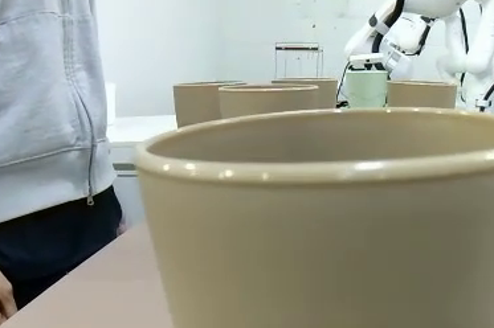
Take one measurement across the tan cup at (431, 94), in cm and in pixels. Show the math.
True size ≈ 8.2 cm
Endpoints: (388, 94), (456, 94)
Size in the image = 456 - 388 = 68 px
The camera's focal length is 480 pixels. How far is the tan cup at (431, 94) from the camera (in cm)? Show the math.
Distance from the camera = focal length · true size / size in the image = 480 · 8.2 / 68 = 57.9 cm
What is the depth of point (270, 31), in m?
3.526
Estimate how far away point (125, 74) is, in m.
2.146
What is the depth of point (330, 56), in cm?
355.7
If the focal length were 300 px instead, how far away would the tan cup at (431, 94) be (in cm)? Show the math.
Distance from the camera = focal length · true size / size in the image = 300 · 8.2 / 68 = 36.2 cm
